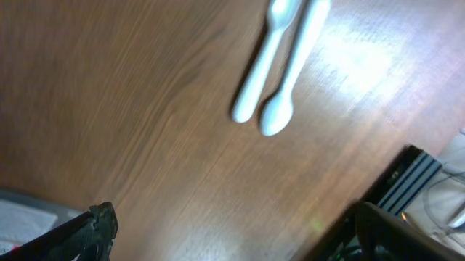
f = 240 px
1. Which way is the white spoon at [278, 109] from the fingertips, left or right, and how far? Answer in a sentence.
Seen from the wrist camera, the white spoon at [278, 109] is offset from the fingertips by 5.4 cm to the right.
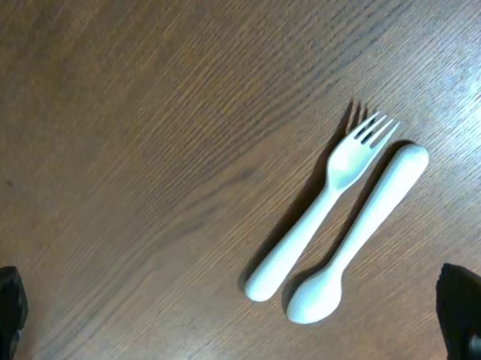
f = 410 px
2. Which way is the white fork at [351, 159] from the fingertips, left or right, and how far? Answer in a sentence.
Seen from the wrist camera, the white fork is offset from the fingertips by 8.1 cm to the right.
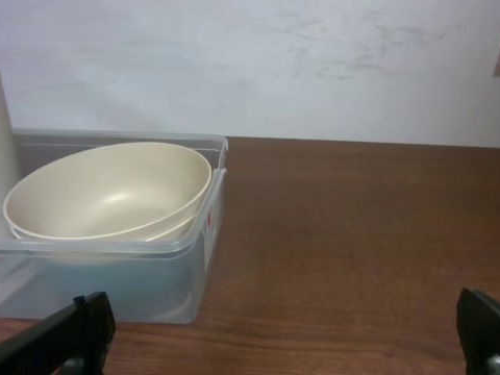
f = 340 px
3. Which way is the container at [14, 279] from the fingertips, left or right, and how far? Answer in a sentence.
Seen from the wrist camera, the container at [14, 279] is offset from the fingertips by 19.2 cm to the left.
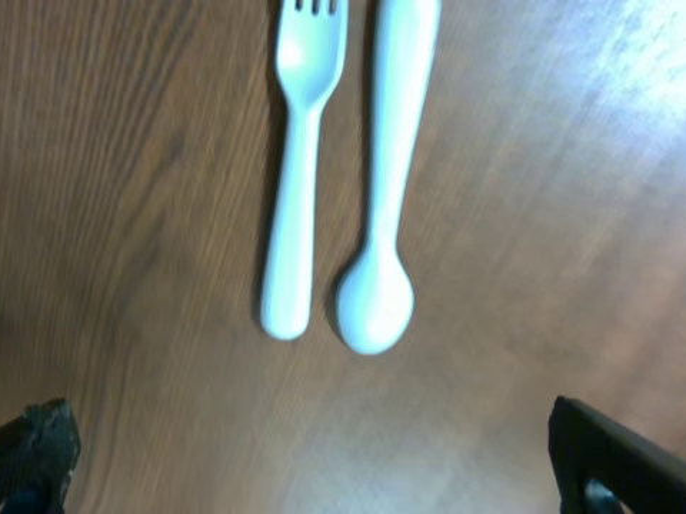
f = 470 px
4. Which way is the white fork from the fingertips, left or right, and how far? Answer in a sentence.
Seen from the wrist camera, the white fork is offset from the fingertips by 0.4 cm to the right.
